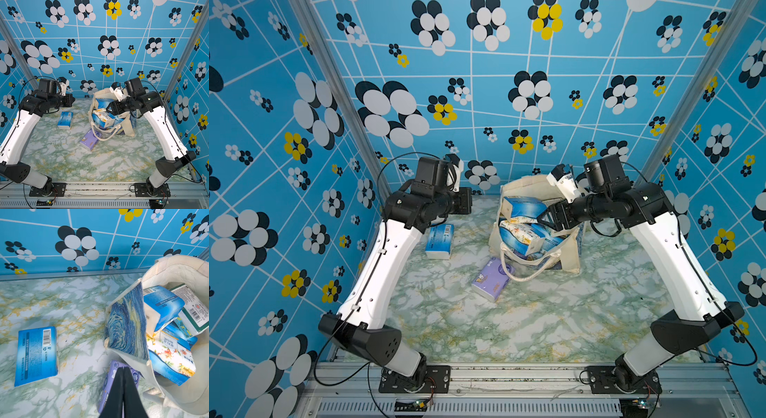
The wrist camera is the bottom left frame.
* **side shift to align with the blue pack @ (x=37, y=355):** Left by 23 centimeters
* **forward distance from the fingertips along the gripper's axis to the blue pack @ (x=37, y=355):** 17 centimeters
